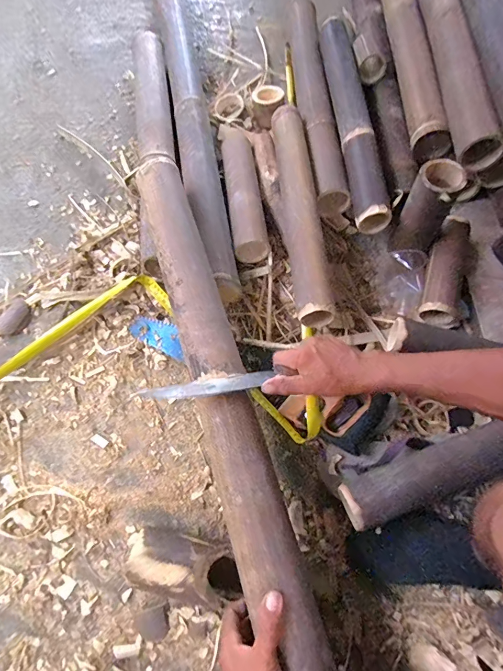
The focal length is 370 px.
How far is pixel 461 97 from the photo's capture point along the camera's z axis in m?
0.662

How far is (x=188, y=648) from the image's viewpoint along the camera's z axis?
1.680ft

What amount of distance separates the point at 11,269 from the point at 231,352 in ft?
1.723

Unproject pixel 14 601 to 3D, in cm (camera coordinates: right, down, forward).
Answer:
(-34.7, 39.0, 53.7)

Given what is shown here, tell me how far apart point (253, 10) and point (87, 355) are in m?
1.061

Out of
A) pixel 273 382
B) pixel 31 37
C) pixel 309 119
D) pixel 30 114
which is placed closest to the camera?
pixel 273 382

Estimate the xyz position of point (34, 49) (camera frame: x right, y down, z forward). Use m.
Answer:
(-0.573, -0.753, 1.003)

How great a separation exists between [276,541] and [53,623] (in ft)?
1.229

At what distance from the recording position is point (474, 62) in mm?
659

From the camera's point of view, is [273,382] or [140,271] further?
[140,271]

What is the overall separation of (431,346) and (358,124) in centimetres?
45.7

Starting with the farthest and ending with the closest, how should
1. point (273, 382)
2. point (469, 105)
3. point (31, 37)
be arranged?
point (31, 37) → point (469, 105) → point (273, 382)

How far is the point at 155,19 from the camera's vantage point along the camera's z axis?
1052 millimetres

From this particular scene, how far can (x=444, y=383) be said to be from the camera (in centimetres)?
41.7

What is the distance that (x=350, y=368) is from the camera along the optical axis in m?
0.475

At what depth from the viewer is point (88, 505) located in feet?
1.908

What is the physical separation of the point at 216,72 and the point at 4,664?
4.056ft

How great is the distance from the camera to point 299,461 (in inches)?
23.64

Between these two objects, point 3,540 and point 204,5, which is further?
point 204,5

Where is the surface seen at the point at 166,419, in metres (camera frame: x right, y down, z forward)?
(-0.145, 0.145, 0.637)

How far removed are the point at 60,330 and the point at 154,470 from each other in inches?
12.61

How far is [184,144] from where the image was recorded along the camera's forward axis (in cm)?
79.1

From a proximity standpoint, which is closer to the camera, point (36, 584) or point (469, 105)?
point (36, 584)
